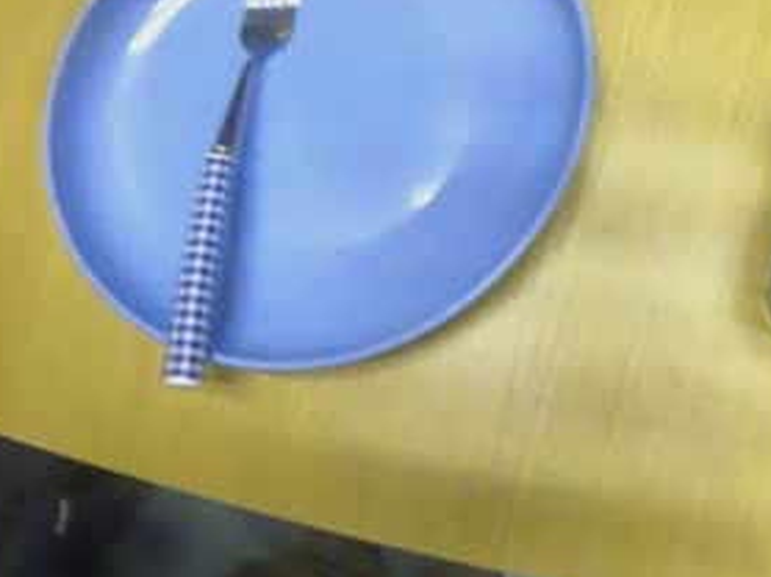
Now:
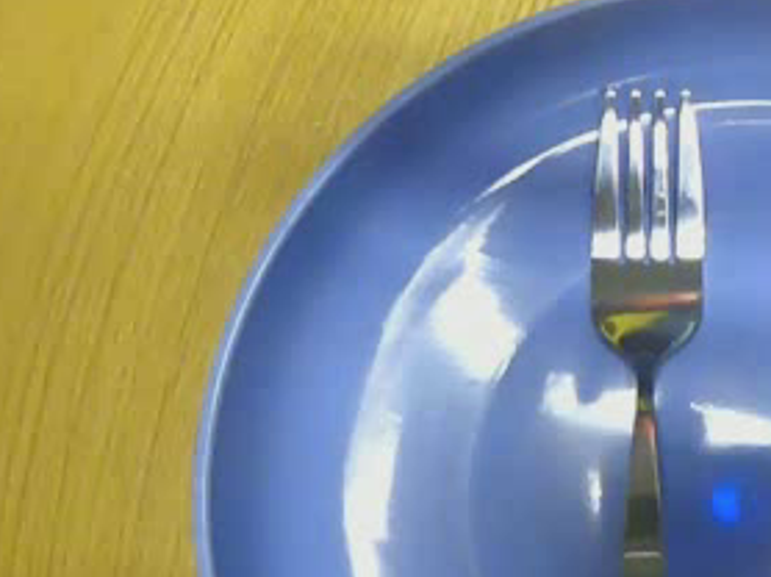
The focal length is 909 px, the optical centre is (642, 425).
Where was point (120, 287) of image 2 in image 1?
[23, 56]
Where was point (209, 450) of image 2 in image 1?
[53, 109]
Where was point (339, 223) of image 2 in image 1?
[117, 12]
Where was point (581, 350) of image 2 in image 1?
[229, 59]
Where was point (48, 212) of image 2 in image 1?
out of view
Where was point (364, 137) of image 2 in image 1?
out of view
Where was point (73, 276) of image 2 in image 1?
out of view
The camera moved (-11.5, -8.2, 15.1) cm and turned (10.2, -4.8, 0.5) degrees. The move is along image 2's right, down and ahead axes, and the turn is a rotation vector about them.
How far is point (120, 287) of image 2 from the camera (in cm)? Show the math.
In image 1: (23, 56)
Lens distortion: too large to triangulate
Depth by eye ≈ 17.7 cm
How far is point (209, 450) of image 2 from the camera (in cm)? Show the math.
In image 1: (53, 109)
Lens distortion: too large to triangulate
Depth by eye ≈ 13.8 cm
